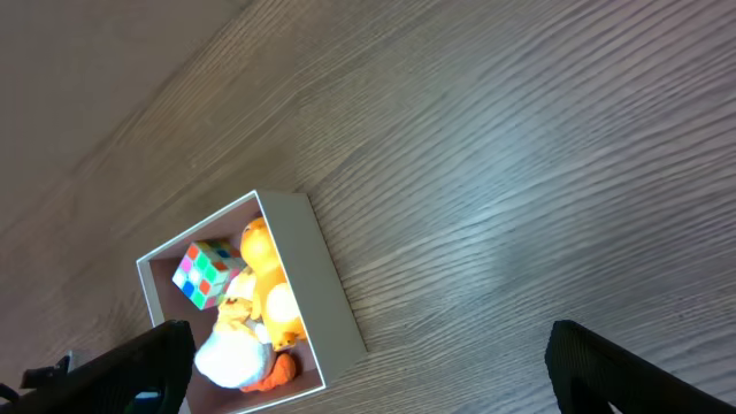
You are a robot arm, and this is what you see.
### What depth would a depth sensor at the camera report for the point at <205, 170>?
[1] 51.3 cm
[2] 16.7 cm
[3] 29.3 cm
[1]

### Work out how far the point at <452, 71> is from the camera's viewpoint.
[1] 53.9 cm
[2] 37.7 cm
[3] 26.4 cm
[2]

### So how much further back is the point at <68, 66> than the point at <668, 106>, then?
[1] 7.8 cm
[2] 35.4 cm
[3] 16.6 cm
[2]

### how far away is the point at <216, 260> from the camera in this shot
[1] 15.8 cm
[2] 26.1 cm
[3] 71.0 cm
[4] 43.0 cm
[4]

